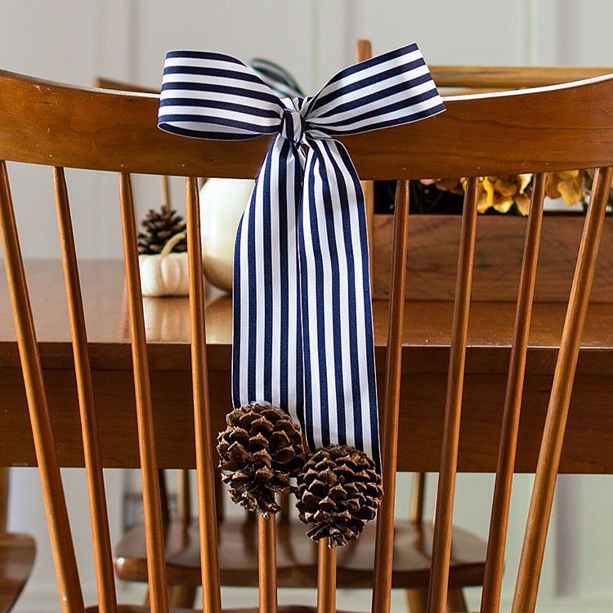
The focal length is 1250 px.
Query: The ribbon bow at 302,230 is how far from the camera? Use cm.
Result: 97.1 cm
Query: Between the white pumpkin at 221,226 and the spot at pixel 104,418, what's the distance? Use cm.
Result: 41.0 cm
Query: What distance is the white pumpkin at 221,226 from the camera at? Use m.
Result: 1.509 m
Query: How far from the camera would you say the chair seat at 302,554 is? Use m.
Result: 1.622 m
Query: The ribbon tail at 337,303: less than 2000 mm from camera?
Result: Yes
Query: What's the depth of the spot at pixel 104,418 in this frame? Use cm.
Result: 116.2 cm
